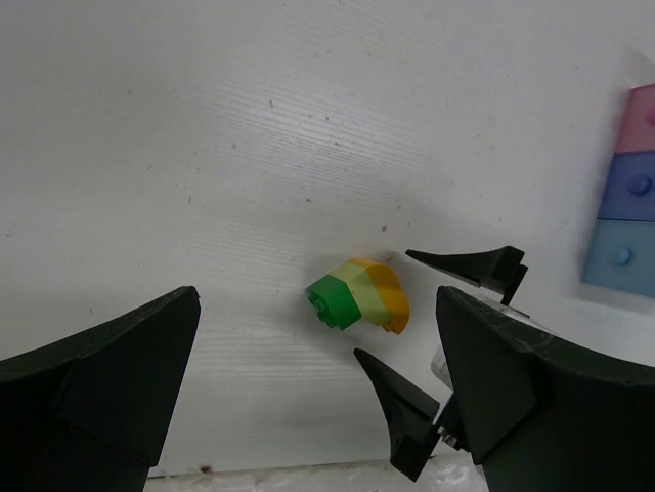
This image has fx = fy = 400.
Side to side, the width of the green brick at [331, 296] is about 1.1 in.
